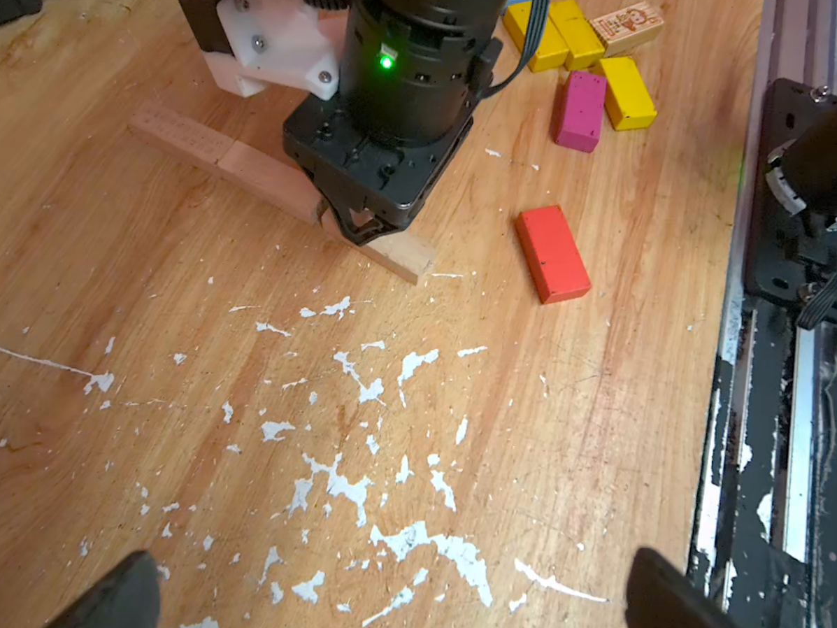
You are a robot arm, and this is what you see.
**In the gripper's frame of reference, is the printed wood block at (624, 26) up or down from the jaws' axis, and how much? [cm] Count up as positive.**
+10.5

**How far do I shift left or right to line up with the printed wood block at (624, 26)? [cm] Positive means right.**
+19.4

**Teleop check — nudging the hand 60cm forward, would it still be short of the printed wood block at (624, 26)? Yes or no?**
no

